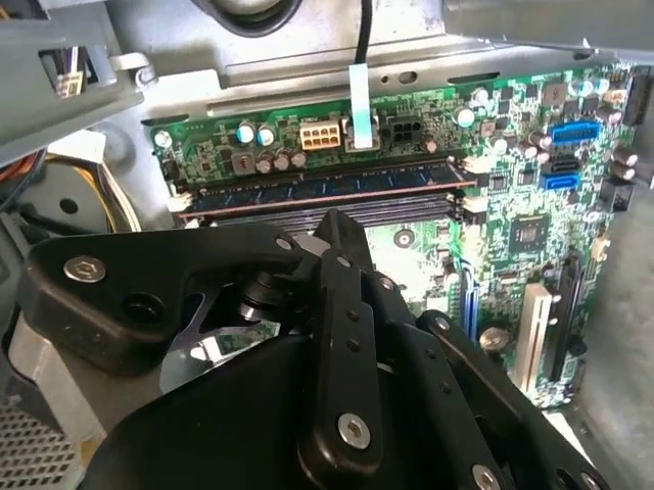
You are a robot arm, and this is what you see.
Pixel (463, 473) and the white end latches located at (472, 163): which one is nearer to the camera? Pixel (463, 473).
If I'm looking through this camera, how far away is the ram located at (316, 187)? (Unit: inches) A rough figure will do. 7 in.
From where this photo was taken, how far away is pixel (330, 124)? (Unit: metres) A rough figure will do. 0.19 m.
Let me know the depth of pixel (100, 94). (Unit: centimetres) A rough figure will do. 16 cm.
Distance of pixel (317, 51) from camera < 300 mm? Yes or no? Yes.
